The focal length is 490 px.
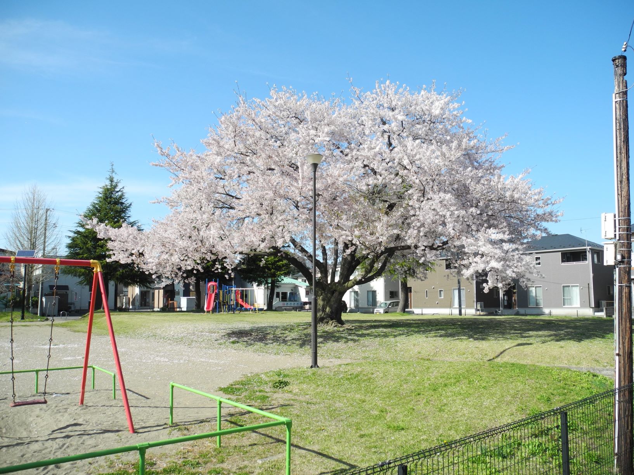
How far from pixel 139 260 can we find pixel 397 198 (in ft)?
40.3

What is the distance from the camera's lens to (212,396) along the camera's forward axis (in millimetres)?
7578

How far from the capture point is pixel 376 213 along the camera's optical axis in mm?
20344

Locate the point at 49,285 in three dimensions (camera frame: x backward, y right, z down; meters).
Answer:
(-56.28, -30.78, 5.50)

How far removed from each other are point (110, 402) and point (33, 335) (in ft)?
58.8

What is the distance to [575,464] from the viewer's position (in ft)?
23.1

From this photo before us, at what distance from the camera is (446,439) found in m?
7.85

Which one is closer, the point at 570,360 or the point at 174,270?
the point at 570,360

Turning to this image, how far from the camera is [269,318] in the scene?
110ft

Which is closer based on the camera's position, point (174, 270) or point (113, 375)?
point (113, 375)

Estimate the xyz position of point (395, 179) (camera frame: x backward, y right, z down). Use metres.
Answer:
(-20.98, 3.36, -2.48)

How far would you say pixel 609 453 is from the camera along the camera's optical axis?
767 centimetres

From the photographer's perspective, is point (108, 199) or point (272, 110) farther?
point (108, 199)

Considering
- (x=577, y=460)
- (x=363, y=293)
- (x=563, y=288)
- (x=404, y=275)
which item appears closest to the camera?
(x=577, y=460)

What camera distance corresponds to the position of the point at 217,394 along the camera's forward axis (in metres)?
11.1

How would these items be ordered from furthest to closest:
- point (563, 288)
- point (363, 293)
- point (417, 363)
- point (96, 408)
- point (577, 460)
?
point (363, 293) > point (563, 288) > point (417, 363) > point (96, 408) > point (577, 460)

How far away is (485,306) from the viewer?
152 ft

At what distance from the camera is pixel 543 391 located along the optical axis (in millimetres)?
10156

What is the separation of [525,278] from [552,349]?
4.66 metres

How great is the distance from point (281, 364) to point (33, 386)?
667 centimetres

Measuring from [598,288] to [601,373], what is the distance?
3210 cm

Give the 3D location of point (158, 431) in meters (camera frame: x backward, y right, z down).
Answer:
(-8.03, -2.61, 3.19)

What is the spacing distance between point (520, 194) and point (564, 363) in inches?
325
